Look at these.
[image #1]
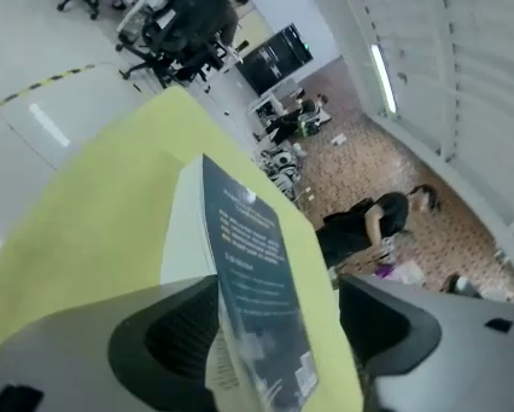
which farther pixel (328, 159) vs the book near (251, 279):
Pixel (328, 159)
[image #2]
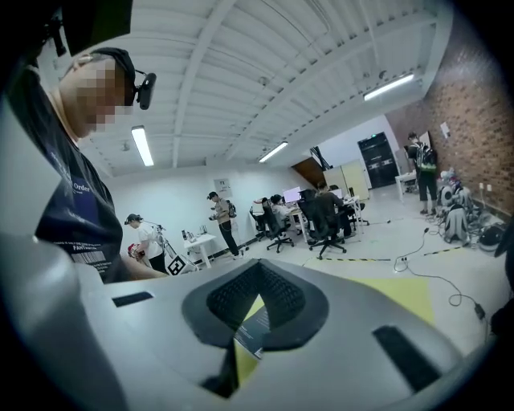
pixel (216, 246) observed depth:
318.3 centimeters
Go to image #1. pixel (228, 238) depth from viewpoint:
17.7 centimeters
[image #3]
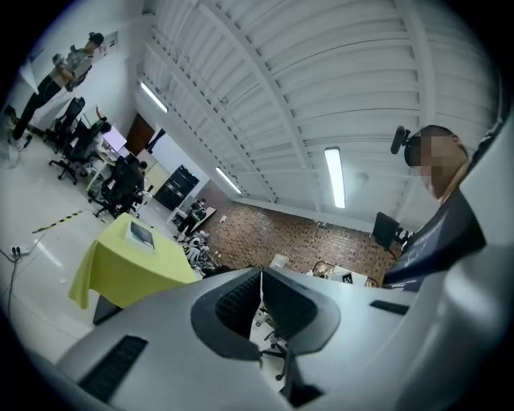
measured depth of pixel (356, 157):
147.4 centimeters
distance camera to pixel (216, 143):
320.5 centimeters
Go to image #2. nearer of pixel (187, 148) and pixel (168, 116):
Pixel (168, 116)
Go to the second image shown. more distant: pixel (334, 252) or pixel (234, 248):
Pixel (234, 248)
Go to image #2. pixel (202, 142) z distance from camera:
265.8 centimeters
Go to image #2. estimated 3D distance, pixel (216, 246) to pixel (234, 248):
67.0 centimeters
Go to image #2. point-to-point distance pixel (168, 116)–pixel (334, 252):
359.6 centimeters
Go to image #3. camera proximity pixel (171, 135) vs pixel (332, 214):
Pixel (332, 214)
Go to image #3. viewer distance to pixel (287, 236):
291.7 centimeters
